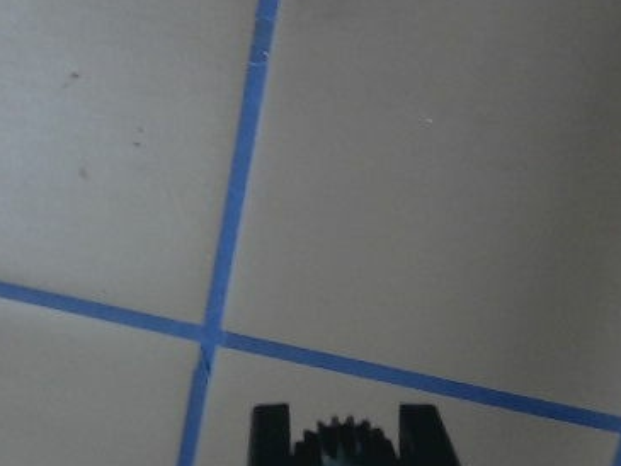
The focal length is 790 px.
When you look at this picture and think about how far things are from the camera, which would you say is nearer, pixel (259,34) or pixel (128,359)?
A: pixel (128,359) B: pixel (259,34)
Answer: B
I'm trying to figure out if pixel (615,60) or pixel (290,344) is closer to the camera. Which?
A: pixel (290,344) B: pixel (615,60)
Answer: B
Give me the direct distance from pixel (523,181) to pixel (128,359).
A: 12.3 centimeters B: 24.2 centimeters
Answer: B
Estimate depth: pixel (97,208).
A: 43.0 centimeters B: 20.9 centimeters C: 10.1 centimeters
Answer: A
Need depth of pixel (506,43) from the camera.
A: 27.3 centimeters B: 54.9 centimeters C: 38.7 centimeters D: 77.8 centimeters
Answer: C
the camera and pixel (523,181) more than 20 centimeters apart?
A: Yes B: No
Answer: A
